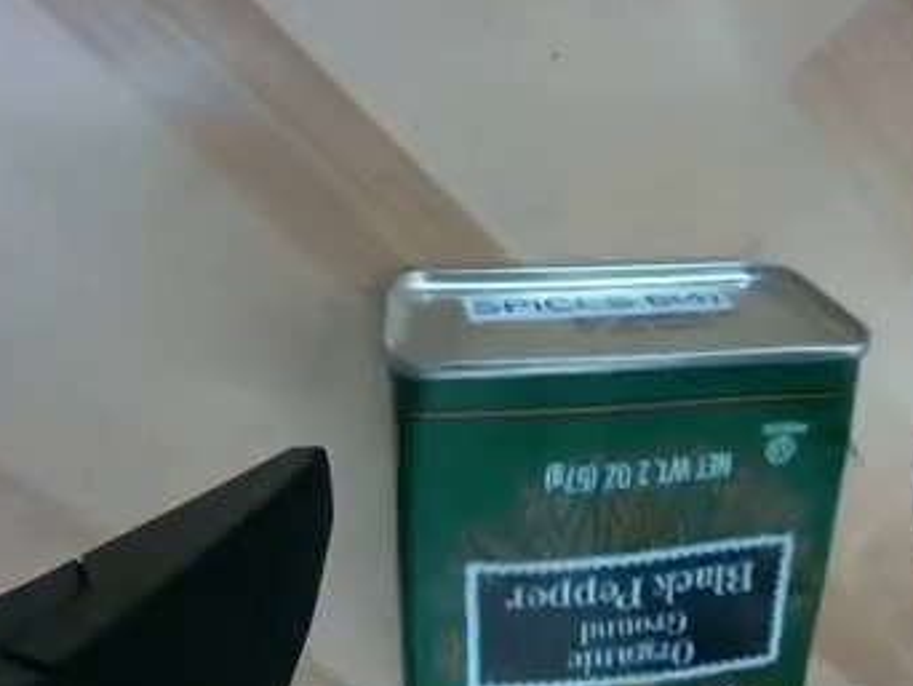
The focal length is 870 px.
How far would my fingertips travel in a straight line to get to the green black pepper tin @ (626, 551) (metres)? ~0.008 m
